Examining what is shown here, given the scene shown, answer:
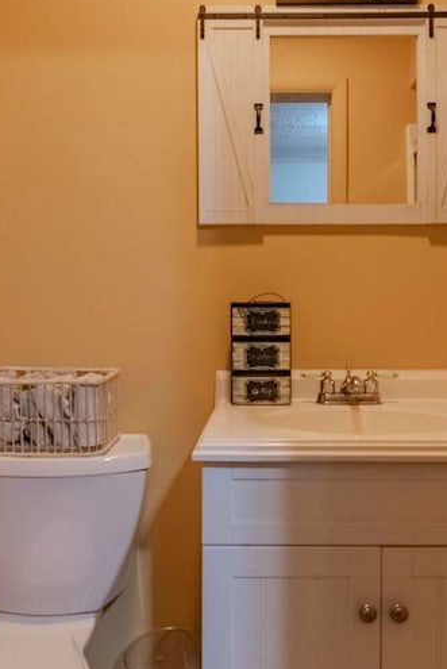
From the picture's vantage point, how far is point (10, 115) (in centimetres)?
155

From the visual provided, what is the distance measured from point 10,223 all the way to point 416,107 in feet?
3.52

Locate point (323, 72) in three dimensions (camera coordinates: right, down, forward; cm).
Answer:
(25, -66, 146)

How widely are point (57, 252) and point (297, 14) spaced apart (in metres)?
0.85

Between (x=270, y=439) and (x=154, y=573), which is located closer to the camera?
(x=270, y=439)

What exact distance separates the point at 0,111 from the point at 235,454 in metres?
1.10

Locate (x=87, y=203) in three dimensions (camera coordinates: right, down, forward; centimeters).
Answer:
(-34, -34, 155)

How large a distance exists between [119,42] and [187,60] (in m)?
0.18

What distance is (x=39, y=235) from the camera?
156 cm

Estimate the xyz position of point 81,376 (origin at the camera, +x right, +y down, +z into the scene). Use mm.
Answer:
(-337, 98, 1472)

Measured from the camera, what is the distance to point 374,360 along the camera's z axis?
151 cm

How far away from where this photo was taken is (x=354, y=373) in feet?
4.88

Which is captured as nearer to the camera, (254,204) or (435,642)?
(435,642)

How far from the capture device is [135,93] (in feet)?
4.98

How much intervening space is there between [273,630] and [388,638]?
7.9 inches

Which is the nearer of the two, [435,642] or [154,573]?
[435,642]

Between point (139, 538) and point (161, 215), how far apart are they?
829 mm

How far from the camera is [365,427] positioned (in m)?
1.36

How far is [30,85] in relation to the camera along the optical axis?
154cm

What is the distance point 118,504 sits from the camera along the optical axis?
140cm

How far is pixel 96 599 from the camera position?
1406 millimetres
